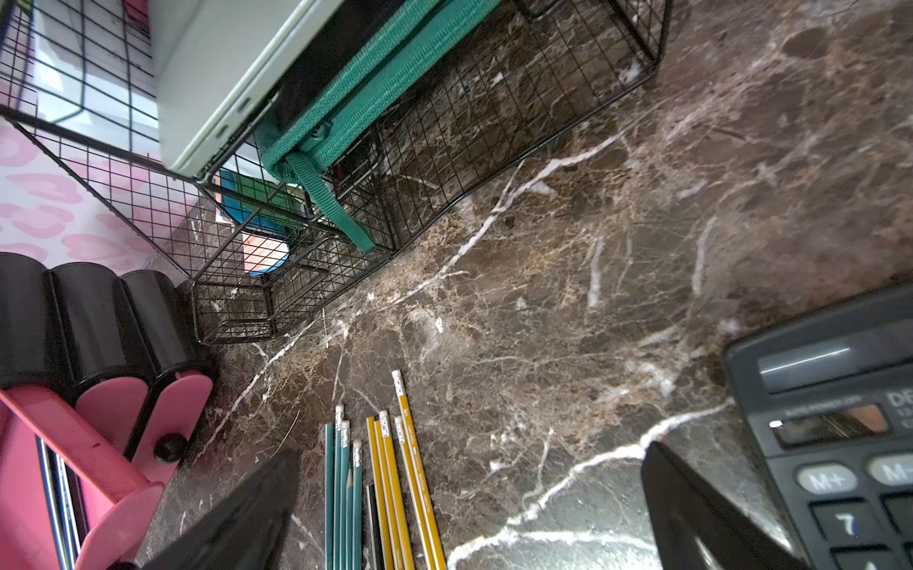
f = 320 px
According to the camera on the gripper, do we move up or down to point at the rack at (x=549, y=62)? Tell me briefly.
The answer is up.
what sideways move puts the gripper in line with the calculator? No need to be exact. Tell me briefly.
Roughly 14 centimetres to the right for the calculator.
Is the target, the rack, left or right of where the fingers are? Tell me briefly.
Right, judging by the image.
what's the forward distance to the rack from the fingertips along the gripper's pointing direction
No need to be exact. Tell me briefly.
21 centimetres.
